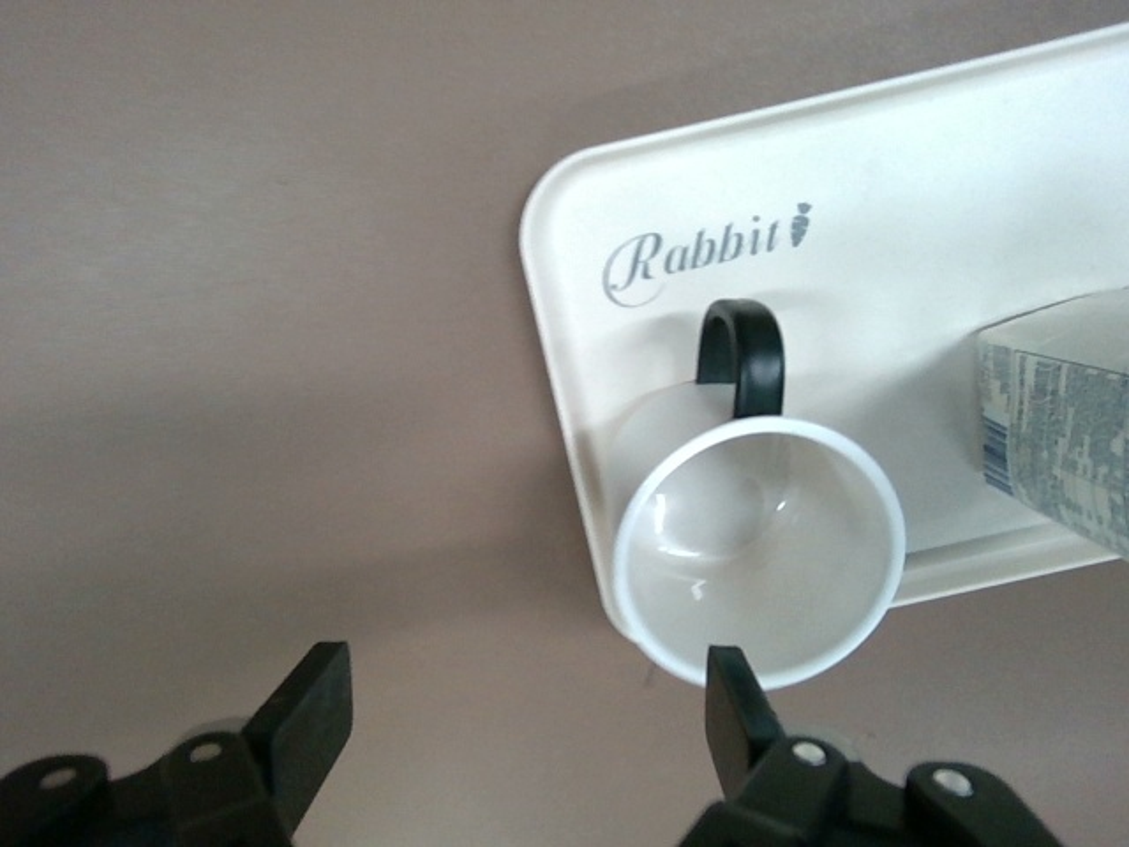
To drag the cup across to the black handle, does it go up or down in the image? Up.
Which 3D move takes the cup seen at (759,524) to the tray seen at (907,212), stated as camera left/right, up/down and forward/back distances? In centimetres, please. Right 5.1 cm, up 13.0 cm and back 3.2 cm.
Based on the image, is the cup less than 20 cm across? Yes.
